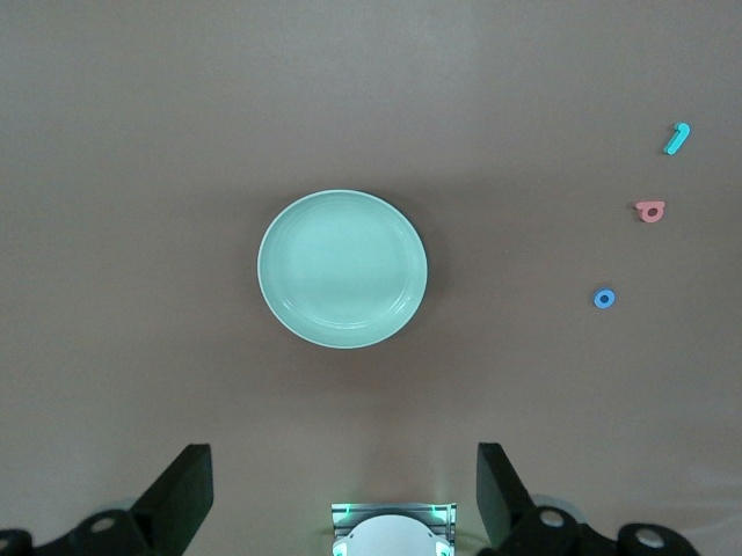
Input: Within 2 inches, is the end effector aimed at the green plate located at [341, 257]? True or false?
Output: False
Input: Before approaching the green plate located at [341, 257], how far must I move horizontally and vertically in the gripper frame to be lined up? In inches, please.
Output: 1.2 left, 2.3 up
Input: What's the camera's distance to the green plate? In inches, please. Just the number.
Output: 21.3
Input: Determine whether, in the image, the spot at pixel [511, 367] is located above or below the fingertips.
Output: Above
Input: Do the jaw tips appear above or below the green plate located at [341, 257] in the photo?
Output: Below
